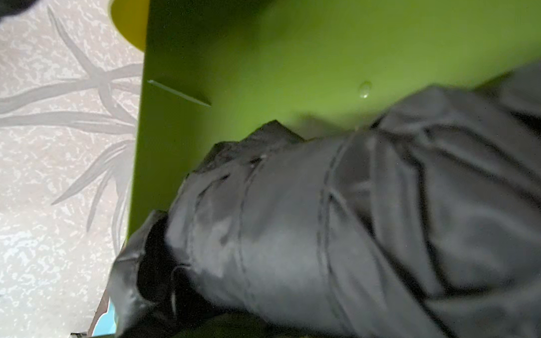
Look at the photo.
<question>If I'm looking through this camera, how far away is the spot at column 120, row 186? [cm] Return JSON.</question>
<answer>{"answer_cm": 70.7}</answer>
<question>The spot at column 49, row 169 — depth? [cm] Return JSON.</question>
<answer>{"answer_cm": 64.2}</answer>
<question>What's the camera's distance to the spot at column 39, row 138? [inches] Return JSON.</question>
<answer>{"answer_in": 24.8}</answer>
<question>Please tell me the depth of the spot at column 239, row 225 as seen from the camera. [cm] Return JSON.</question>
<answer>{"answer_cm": 8.2}</answer>
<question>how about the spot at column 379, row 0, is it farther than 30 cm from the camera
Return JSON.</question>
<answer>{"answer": false}</answer>
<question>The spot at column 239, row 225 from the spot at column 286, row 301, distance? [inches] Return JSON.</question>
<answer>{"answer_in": 0.8}</answer>
